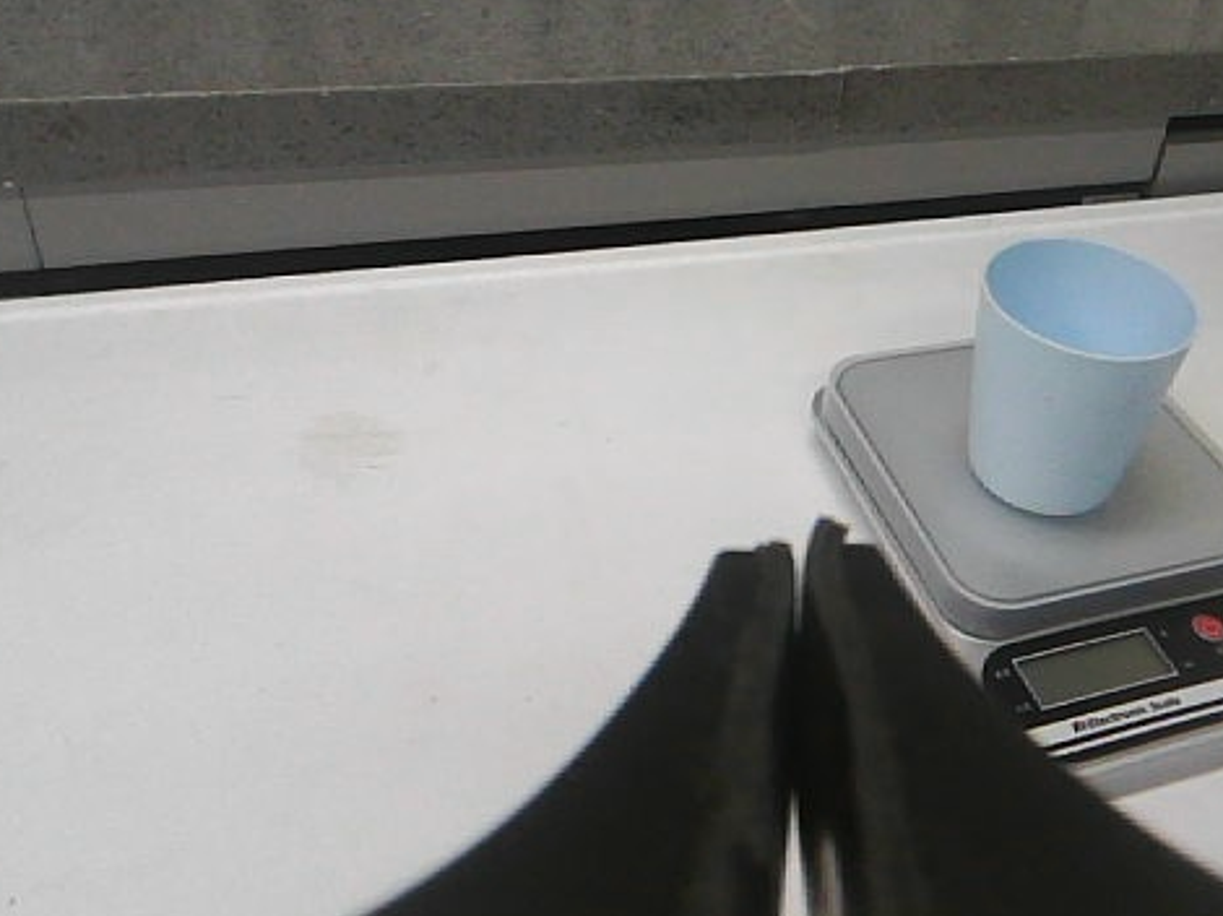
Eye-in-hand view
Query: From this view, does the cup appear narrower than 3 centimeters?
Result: No
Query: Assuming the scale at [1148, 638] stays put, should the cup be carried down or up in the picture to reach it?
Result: Down
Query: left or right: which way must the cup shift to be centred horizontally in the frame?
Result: Left
